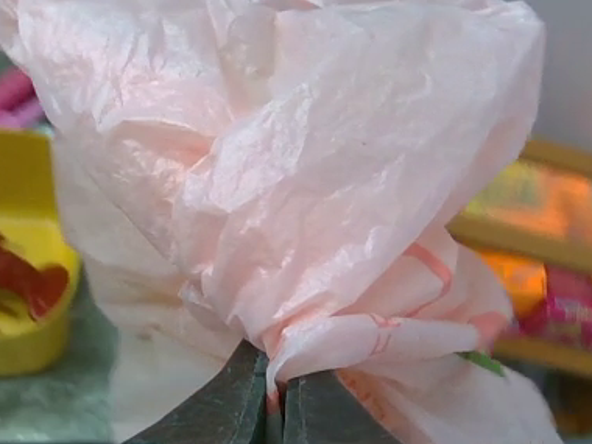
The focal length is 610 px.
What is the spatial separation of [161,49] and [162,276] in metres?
0.05

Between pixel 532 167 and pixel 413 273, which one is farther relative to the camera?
pixel 532 167

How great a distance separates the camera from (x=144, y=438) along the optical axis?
3.08 inches

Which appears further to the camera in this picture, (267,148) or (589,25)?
(589,25)

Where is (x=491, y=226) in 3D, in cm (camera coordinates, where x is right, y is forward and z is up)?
(12.2, 38.2, -0.3)

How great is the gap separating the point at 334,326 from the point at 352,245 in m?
0.02

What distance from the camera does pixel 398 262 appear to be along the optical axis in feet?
0.41

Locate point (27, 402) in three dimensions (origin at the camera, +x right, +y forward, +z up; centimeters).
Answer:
(-24.2, 54.2, -16.3)

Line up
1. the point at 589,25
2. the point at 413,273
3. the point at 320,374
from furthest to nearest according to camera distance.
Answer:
the point at 589,25 → the point at 413,273 → the point at 320,374

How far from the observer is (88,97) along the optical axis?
0.14 m

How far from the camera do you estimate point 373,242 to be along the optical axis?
121 millimetres

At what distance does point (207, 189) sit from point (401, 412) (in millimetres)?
63

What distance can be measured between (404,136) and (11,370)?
20.30 inches

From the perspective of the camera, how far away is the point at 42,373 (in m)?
0.56

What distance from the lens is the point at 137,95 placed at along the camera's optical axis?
136 millimetres

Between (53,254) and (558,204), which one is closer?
(558,204)

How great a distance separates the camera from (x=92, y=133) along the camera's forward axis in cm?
13.8

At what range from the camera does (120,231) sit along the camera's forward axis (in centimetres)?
15.4

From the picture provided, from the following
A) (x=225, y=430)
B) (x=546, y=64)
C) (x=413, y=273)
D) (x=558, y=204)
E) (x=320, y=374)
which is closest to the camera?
(x=225, y=430)

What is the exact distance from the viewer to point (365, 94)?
0.419 feet

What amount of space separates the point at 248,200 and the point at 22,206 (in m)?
0.57

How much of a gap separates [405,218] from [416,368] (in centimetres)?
3.6

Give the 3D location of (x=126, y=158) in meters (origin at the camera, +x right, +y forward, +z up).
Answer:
(-0.037, 0.136, 0.014)
